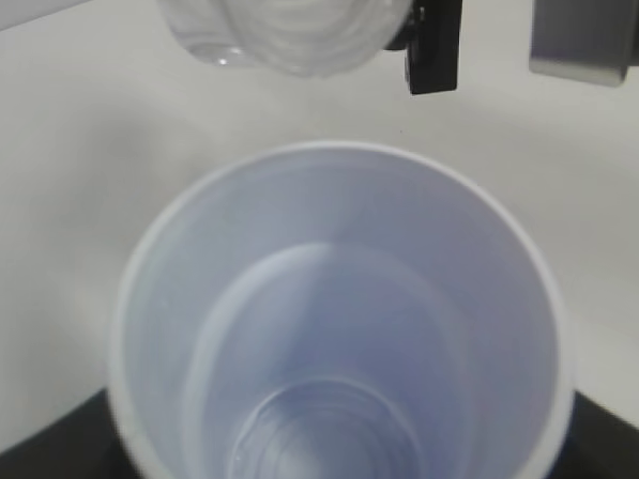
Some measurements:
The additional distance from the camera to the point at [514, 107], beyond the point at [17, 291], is 124 mm.
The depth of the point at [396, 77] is 406 mm.
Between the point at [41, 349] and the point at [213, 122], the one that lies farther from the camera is the point at [213, 122].
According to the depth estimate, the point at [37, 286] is 264 mm from the camera.
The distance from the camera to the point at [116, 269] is 273 mm.
